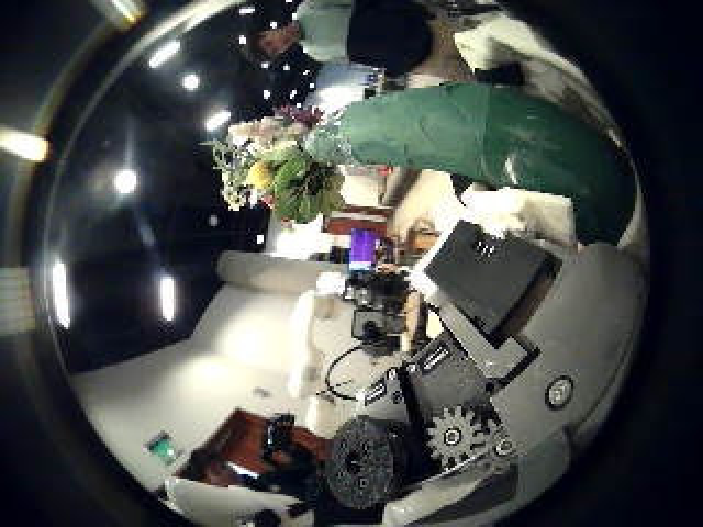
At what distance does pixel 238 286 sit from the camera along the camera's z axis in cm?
308.9

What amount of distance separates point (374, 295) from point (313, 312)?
193 mm

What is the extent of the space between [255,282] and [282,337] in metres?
1.181

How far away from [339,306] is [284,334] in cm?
214.9

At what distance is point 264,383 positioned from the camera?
1.628m

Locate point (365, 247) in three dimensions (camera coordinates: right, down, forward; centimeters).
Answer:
(29.5, -17.8, 239.7)

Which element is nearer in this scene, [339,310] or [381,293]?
[381,293]

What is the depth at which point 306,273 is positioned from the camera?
9.090ft

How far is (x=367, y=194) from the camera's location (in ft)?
14.311

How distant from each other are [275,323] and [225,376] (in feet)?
3.521

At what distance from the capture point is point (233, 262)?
112.86 inches

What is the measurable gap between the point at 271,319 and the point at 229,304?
3.501 feet

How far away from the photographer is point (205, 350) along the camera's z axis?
1.914 m

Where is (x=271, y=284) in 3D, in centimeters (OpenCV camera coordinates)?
(-129.2, 43.7, 278.4)

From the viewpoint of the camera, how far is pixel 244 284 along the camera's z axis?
2.888 metres

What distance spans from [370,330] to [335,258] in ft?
10.793

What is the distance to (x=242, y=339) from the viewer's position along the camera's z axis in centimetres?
214.9

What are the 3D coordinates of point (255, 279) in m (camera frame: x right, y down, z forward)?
(-1.612, 0.372, 2.812)

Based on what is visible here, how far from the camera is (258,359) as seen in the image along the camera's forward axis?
1.905 metres
